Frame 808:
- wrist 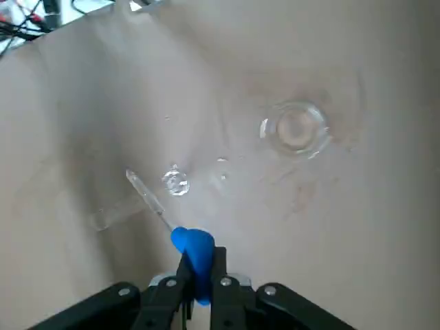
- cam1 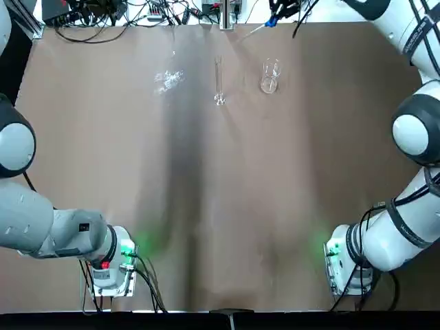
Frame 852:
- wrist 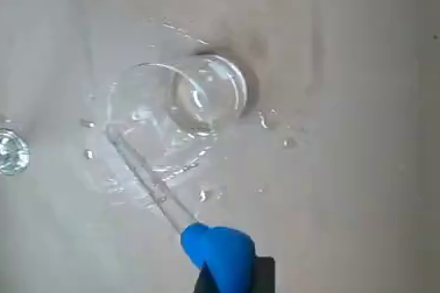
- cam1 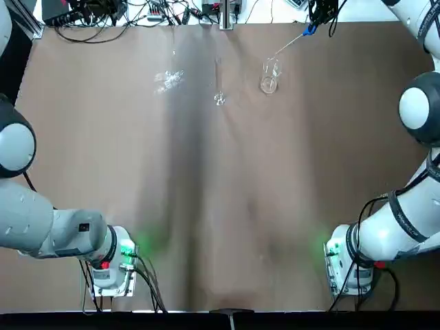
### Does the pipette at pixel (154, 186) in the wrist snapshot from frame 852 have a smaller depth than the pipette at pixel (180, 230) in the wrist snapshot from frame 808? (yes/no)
No

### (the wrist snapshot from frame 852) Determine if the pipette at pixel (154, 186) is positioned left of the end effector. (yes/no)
Yes

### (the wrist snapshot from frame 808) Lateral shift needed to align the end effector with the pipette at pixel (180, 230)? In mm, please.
Left 14 mm

